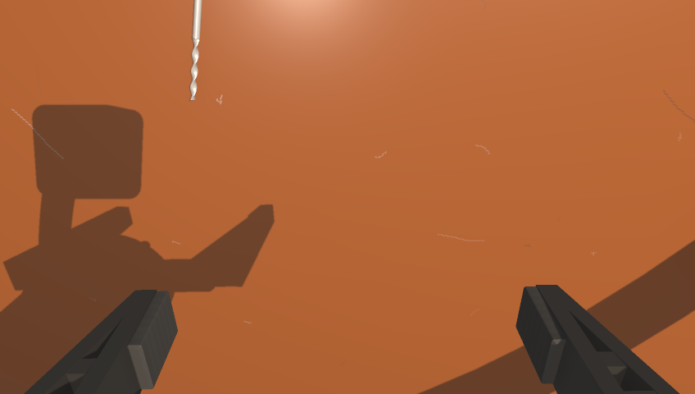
Q1. More than 40cm between the camera and pixel (261,85)? (yes/no)
A1. No

Q2. Which one is closer up, pixel (216,376) or pixel (258,42)?
A2. Pixel (258,42)

Q3. Let me know the depth of pixel (228,243).
A3. Around 27.4cm

Q4. What distance is pixel (293,258) from the camera at?
A4. Around 28.1cm

Q5. the depth at pixel (565,157)?
A5. Around 25.4cm

Q6. Guess how far pixel (549,131) is from the lens.
A6. Around 24.7cm

Q7. how far is it pixel (565,157) to pixel (261,85)
A7. Around 16.4cm

